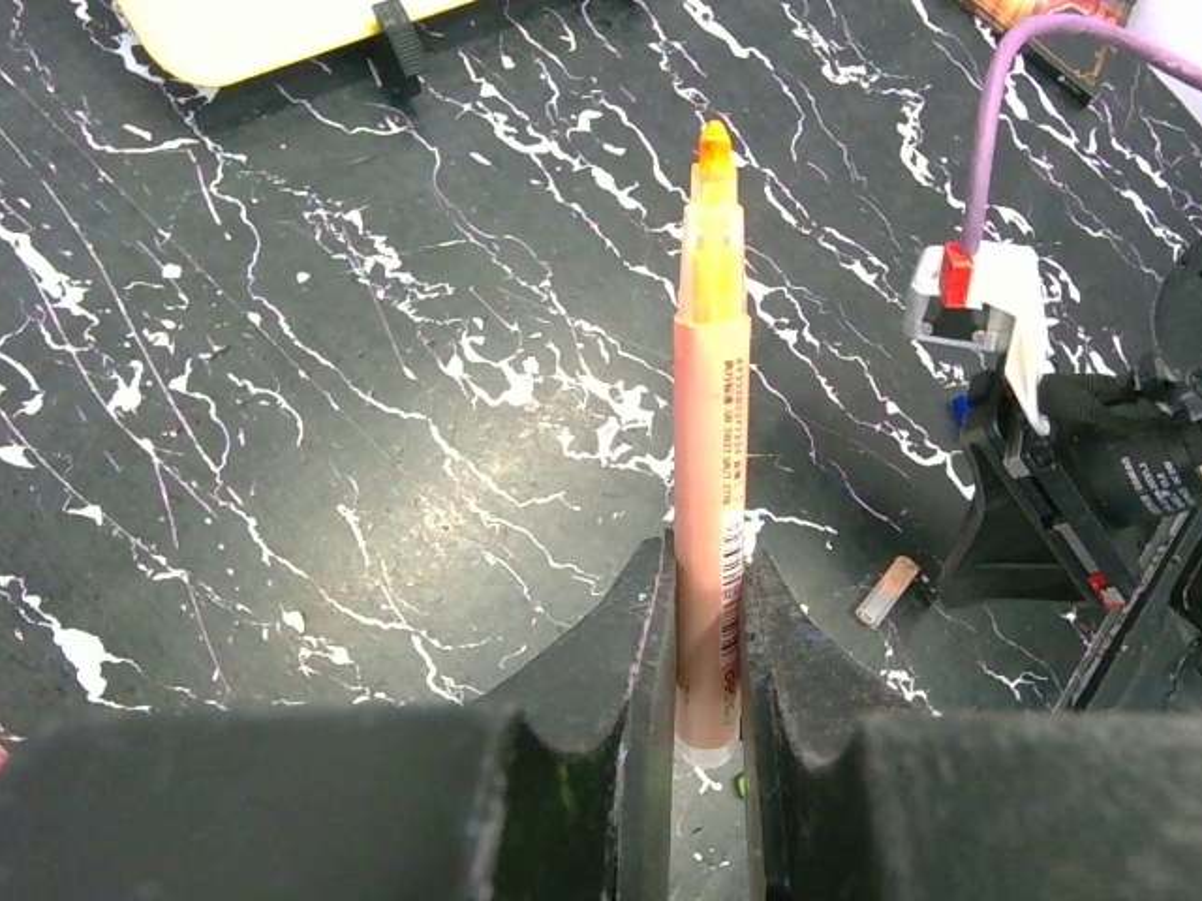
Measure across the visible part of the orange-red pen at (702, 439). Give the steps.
True size ≈ 1.0 cm
Edge pixels: (675, 439), (746, 439)
Size in the image = 746 − 675 = 71 px
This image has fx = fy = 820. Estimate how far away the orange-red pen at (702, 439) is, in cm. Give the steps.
Depth = focal length × true size ÷ size in the image = 820 × 1.0 ÷ 71 = 11.5 cm
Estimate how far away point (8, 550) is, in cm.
28.9
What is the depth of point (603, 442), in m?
0.379
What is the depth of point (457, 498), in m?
0.350
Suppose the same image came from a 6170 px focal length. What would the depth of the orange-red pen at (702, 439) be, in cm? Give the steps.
Depth = focal length × true size ÷ size in the image = 6170 × 1.0 ÷ 71 = 86.9 cm
